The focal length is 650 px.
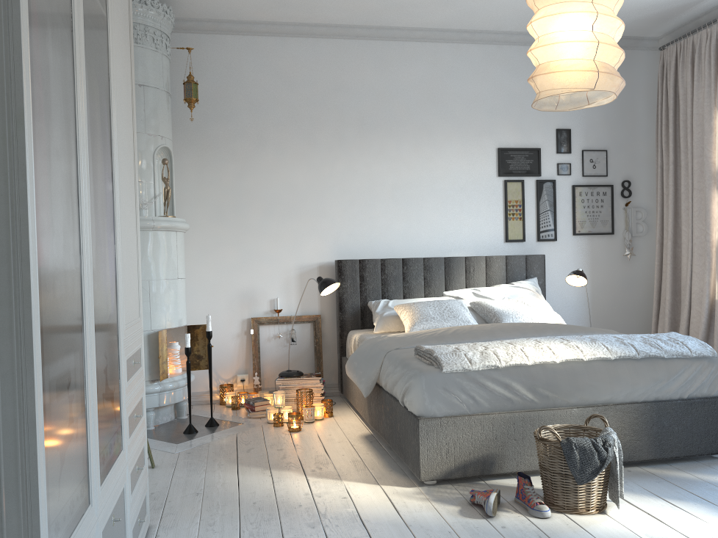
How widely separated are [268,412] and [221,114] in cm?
224

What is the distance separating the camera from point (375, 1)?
14.8ft

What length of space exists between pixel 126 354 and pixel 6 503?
103 centimetres

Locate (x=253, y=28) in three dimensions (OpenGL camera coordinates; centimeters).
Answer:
(-78, 178, -484)

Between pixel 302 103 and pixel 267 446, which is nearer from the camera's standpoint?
pixel 267 446

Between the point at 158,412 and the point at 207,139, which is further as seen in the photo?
the point at 207,139

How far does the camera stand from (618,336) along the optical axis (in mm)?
3342

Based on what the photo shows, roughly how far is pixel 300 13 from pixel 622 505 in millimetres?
3771

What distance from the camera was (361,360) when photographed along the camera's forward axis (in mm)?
3857

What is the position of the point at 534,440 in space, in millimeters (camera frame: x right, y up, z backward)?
(807, -790, -2991)

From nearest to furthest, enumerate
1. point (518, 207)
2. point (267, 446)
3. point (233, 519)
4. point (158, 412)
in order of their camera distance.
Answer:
point (233, 519)
point (267, 446)
point (158, 412)
point (518, 207)

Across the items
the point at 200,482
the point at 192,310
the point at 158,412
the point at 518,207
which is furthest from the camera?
the point at 518,207

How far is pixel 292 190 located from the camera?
4.97 meters

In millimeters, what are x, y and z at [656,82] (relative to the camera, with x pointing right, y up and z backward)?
(2519, 1580, -5560)

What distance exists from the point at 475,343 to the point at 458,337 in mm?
466

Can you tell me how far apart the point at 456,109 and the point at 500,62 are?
0.54 metres

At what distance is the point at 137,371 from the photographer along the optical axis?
2.37m

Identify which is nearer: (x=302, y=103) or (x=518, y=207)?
(x=302, y=103)

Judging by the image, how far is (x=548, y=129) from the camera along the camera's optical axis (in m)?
5.37

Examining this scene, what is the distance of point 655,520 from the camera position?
250 centimetres

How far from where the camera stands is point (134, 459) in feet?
7.32

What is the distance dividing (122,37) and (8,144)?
4.35 feet

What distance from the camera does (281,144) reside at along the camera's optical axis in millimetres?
4951
